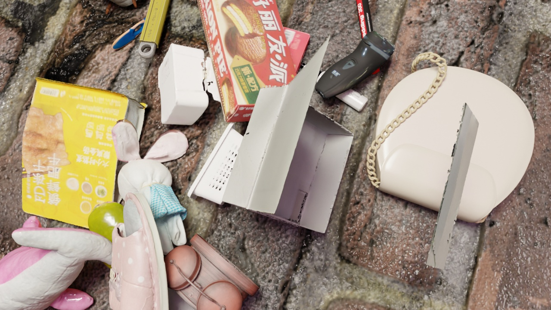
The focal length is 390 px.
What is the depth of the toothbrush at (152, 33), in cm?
72.2
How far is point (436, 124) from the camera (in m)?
0.527
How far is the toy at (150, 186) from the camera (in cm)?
60.3
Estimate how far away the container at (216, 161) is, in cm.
61.4
